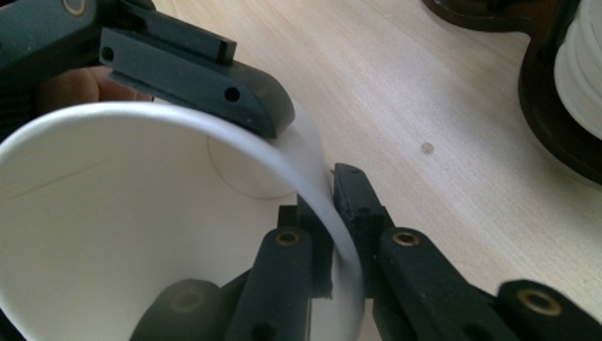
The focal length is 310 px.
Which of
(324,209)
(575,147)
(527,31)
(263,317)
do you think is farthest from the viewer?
(527,31)

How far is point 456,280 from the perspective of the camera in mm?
57

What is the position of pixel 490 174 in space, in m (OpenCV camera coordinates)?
(0.090, 0.002, 0.145)

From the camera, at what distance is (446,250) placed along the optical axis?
0.472 feet

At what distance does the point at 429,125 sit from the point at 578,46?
6.5 centimetres

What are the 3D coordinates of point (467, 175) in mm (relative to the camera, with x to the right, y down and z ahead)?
(81, 3, 149)

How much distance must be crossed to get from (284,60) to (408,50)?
0.274ft

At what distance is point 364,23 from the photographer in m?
0.199

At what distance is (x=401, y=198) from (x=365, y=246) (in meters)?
0.089

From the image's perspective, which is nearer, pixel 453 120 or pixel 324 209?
pixel 324 209

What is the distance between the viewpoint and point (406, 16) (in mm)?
188

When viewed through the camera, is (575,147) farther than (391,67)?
No

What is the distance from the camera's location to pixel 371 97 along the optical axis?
0.182 m

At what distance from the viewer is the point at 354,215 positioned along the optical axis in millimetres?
78

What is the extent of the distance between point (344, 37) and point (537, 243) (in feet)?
0.512

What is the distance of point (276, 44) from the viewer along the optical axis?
22.6 centimetres

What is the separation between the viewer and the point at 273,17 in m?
0.235
